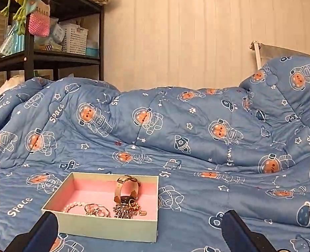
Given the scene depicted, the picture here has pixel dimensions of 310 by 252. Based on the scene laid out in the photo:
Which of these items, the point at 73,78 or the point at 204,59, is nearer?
the point at 73,78

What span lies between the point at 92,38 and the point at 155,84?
64.8 cm

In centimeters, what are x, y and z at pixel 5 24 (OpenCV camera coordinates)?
(-152.1, -115.7, 154.7)

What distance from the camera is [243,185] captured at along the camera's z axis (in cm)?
43.6

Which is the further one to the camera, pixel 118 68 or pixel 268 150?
pixel 118 68

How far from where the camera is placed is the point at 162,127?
0.653 m

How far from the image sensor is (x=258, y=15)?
3.935ft

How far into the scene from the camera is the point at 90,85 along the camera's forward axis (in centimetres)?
71.7

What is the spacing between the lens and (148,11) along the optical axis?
1399 millimetres

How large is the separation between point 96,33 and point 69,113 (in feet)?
3.728

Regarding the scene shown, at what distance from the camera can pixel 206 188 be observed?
42.3 centimetres

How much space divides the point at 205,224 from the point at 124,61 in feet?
4.638

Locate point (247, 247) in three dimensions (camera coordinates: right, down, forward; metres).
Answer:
(0.044, 0.053, 0.074)

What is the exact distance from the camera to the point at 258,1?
1172mm

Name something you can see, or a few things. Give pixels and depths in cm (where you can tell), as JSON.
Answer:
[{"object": "black shelf rack", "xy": [40, 38], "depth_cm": 89.7}, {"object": "beige strap", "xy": [127, 189]}, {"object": "pearl bracelet", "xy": [73, 205]}]

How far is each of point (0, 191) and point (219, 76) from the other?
139.8 centimetres

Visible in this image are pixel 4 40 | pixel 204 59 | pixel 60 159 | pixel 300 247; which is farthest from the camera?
pixel 204 59

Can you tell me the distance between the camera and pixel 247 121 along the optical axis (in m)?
0.671
